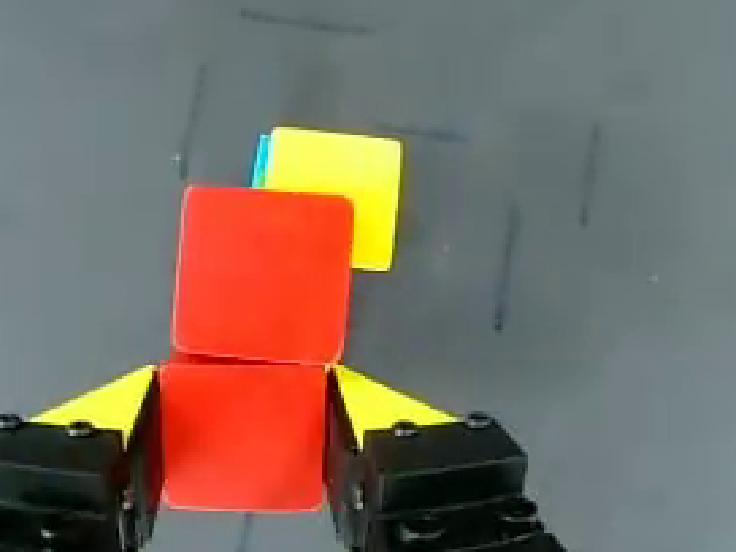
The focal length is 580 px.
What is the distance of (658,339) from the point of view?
0.23 m

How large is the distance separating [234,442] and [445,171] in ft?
0.48

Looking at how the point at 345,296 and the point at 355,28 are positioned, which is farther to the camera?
the point at 355,28

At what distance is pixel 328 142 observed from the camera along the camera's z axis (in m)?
0.13

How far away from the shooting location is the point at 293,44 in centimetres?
20.6

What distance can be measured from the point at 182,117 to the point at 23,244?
0.09 m

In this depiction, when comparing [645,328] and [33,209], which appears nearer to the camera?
[33,209]

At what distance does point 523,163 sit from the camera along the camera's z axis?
0.719 ft

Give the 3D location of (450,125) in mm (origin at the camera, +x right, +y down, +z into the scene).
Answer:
(33, -57, 215)

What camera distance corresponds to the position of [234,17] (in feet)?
0.67

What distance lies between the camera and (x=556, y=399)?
231mm

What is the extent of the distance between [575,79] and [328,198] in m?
0.16

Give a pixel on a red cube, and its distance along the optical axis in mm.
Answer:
[242,439], 101 mm

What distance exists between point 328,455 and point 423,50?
16.4 cm

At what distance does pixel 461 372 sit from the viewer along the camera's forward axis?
0.23m

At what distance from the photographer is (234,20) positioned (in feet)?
0.67

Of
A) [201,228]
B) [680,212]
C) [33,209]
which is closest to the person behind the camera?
[201,228]

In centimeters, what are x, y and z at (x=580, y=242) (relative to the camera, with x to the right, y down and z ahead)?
(8.8, -1.1, 22.5)
